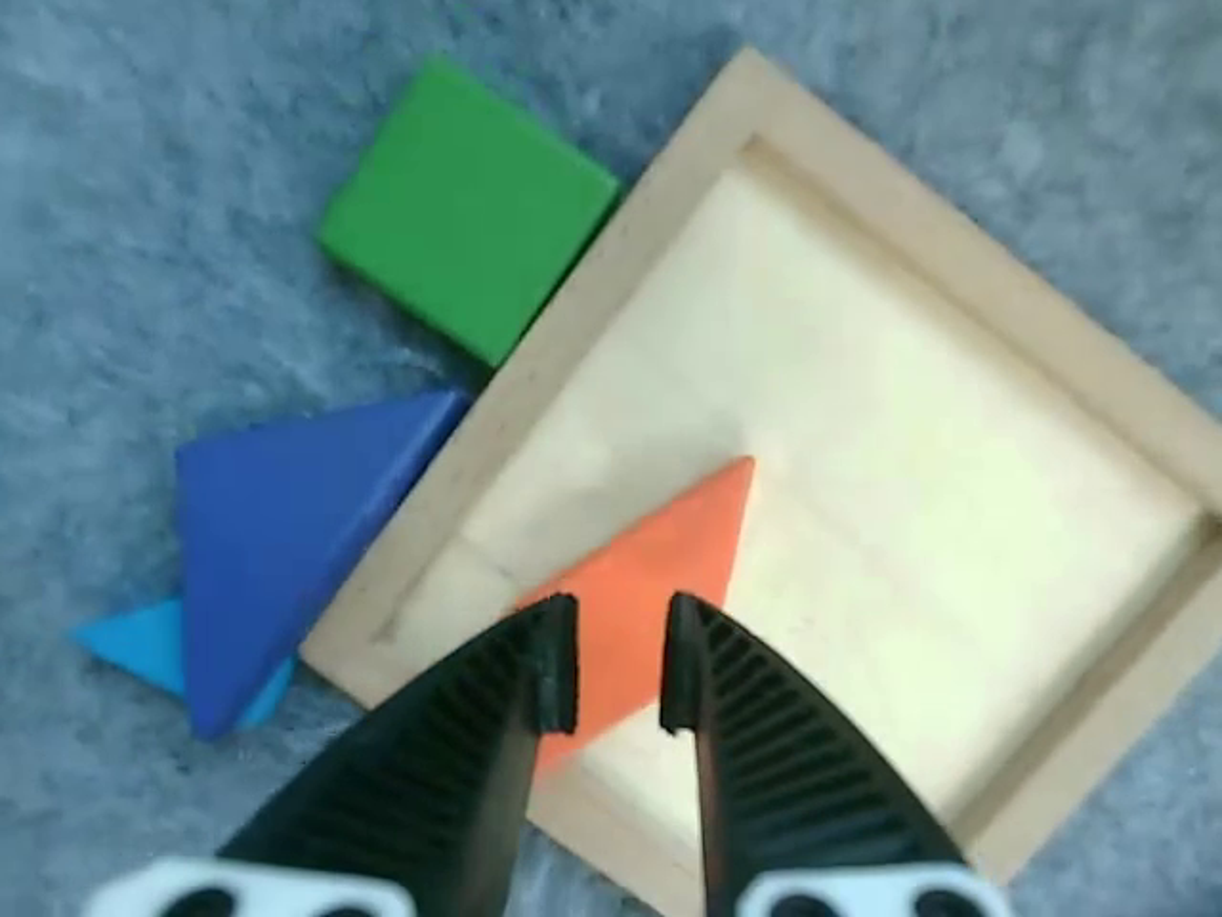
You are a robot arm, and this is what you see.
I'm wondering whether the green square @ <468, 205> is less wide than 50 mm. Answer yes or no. Yes.
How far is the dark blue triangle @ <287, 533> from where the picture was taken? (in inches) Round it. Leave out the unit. 5
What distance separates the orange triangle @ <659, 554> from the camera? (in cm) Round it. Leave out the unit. 14
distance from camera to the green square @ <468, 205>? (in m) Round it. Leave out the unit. 0.13
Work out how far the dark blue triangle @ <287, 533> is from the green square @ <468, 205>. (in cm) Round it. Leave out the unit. 6
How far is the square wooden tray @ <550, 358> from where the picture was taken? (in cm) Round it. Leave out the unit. 14
